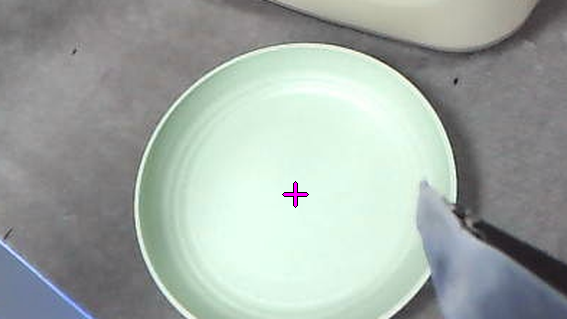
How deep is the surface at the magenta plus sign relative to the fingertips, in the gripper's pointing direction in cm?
24.8

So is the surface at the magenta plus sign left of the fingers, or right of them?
right

